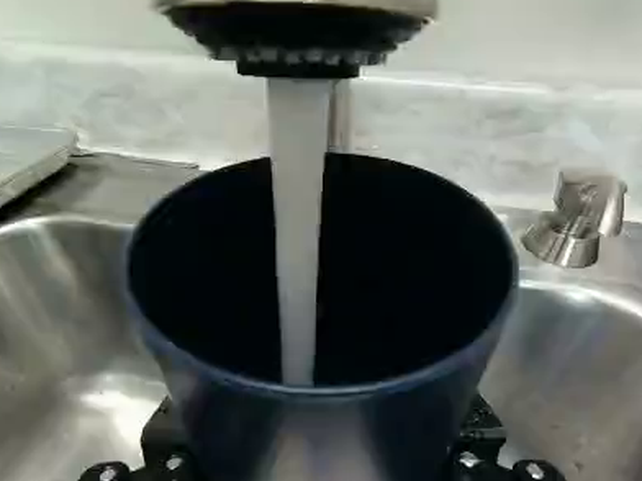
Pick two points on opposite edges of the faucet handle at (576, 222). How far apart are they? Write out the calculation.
Real span ≈ 6.4 cm
Edges: (551, 264), (605, 175)
Span in pixels = sqrt((605 - 551)^2 + (264 - 175)^2) = 104 px
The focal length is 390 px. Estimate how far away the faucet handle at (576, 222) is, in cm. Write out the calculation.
Depth = focal length * real span / span in pixels = 390 * 6.4 / 104 = 24.0 cm
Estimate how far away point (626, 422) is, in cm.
23.9
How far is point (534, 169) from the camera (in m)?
0.324
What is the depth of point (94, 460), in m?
0.357
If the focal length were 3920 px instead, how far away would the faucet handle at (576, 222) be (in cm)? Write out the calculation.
Depth = focal length * real span / span in pixels = 3920 * 6.4 / 104 = 241.2 cm
